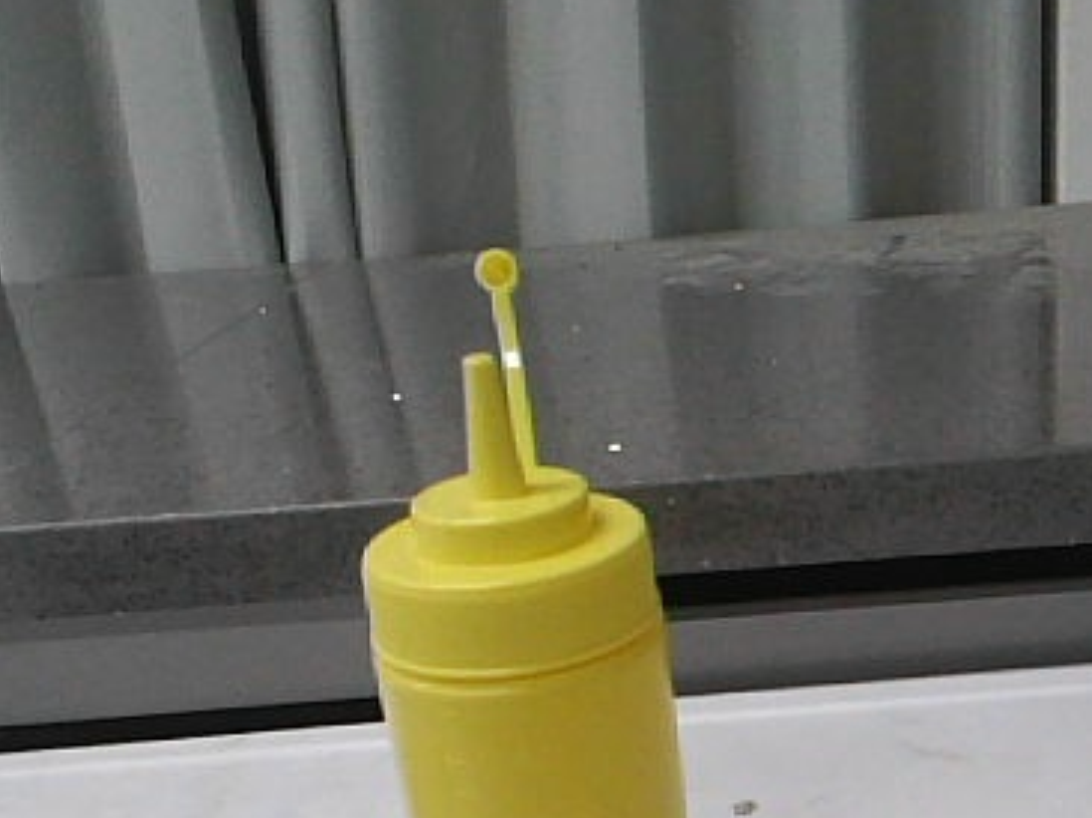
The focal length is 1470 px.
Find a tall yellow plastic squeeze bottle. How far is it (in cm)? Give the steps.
Pixel: (517, 619)
Endpoints: (392, 733), (670, 681)
Size in pixels = sqrt((670 - 392)**2 + (733 - 681)**2) = 283 px
Physical size ~ 6.0 cm
Depth = focal length * physical size / size in pixels = 1470 * 6.0 / 283 = 31.2 cm
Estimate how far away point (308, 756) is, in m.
0.58
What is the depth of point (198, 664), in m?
0.61
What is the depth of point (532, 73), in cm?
113.2
